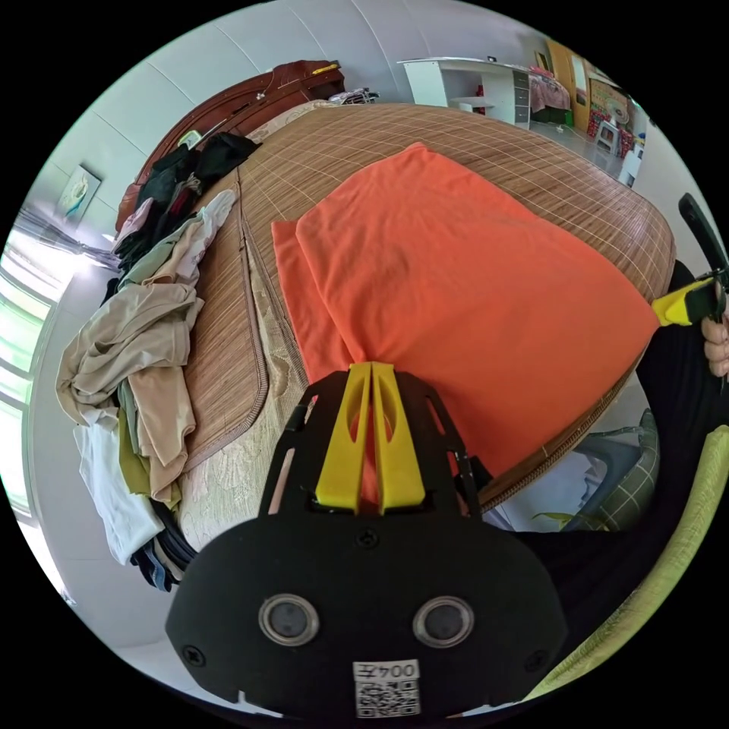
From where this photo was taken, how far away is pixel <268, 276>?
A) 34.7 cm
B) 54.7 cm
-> A
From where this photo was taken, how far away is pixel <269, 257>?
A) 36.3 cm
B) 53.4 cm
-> A
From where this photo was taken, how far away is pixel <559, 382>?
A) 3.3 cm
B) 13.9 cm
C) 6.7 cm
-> B
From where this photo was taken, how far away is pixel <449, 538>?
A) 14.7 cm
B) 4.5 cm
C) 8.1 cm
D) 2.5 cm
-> B
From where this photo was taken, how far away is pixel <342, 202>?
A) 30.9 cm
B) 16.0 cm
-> A
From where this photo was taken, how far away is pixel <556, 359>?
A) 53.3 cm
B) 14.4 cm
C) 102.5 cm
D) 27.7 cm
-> B
